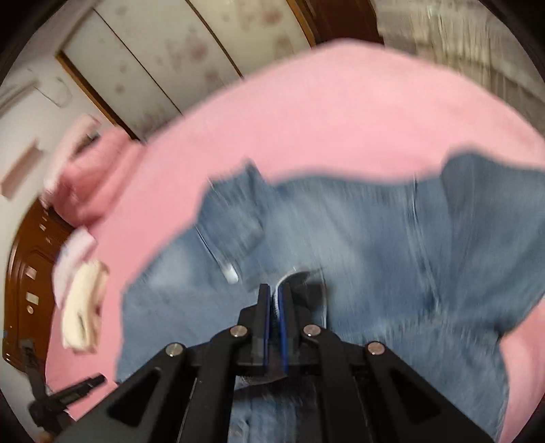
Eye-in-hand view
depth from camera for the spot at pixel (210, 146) The z-distance from the camera to the spot at pixel (210, 146) is 553 millimetres.
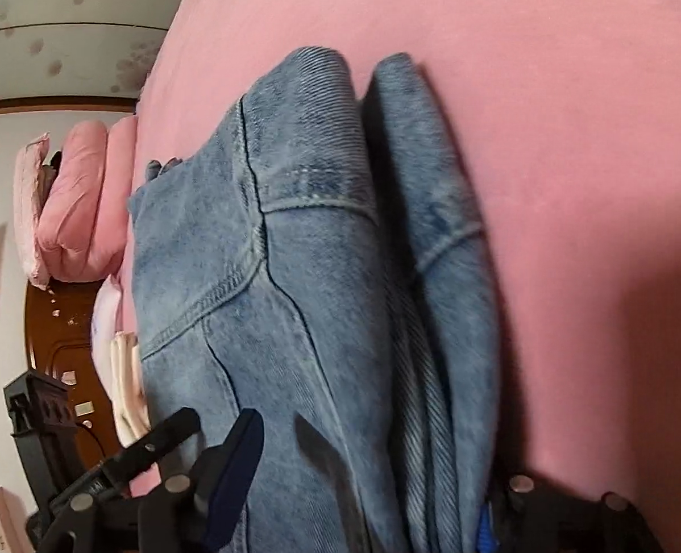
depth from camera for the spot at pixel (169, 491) The z-distance from the camera to the spot at pixel (169, 491) is 72 millimetres.
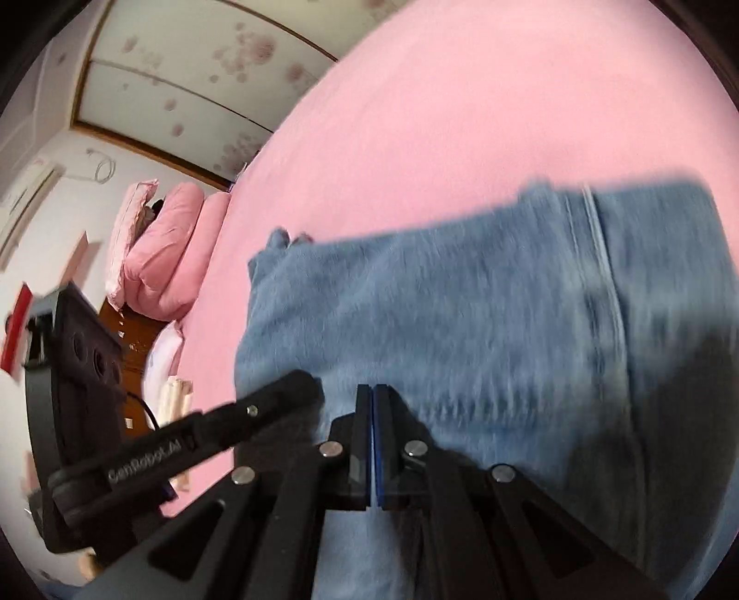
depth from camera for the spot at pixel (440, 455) The z-distance from the camera to the spot at pixel (440, 455) is 74 millimetres.
